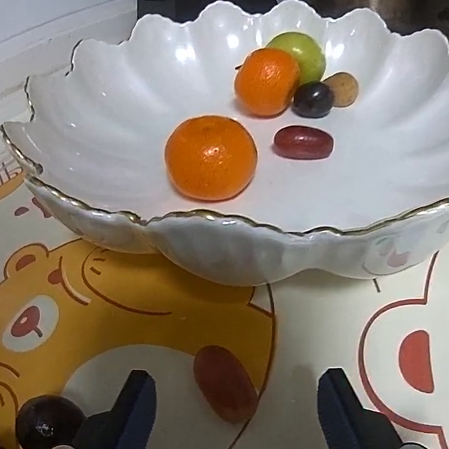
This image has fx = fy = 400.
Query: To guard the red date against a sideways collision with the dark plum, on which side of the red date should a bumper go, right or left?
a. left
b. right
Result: a.
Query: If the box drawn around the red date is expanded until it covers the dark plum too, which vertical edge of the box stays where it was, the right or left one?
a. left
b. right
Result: b.
